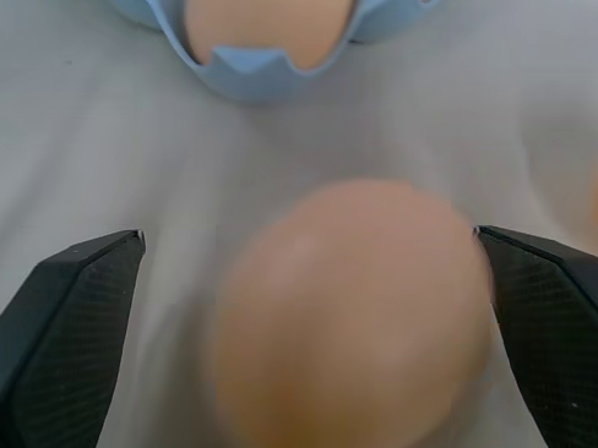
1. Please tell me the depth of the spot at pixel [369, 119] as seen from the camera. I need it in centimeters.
13.4 cm.
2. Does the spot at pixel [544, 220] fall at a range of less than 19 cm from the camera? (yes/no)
Yes.
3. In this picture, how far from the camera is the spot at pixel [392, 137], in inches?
5.2 in.
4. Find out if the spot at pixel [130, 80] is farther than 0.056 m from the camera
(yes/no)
Yes.
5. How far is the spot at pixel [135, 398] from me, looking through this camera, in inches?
3.6 in.
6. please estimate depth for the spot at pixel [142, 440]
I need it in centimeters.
8.7 cm.
